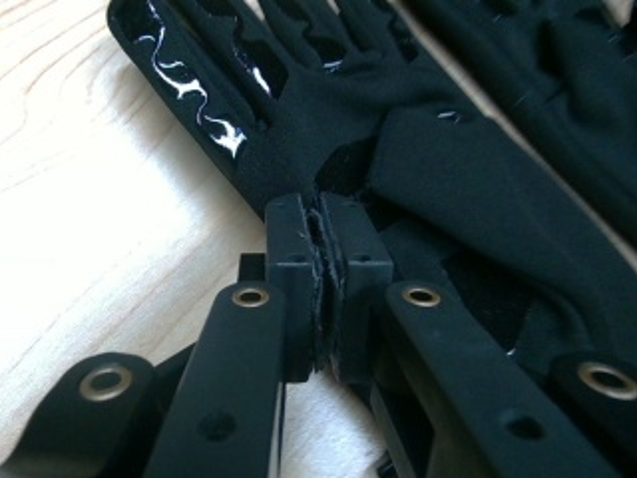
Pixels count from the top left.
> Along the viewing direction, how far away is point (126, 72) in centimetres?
12.3 centimeters
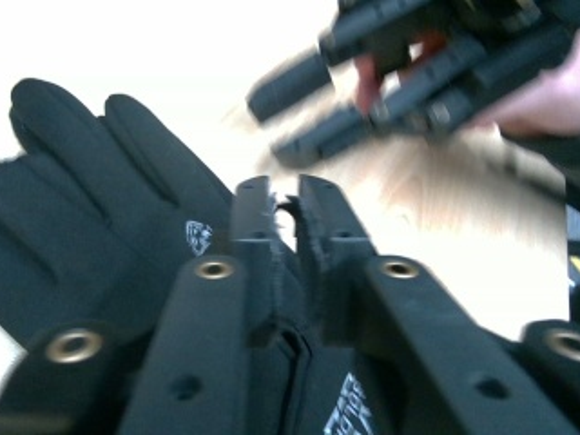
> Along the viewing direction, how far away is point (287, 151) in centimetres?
16.7 centimeters
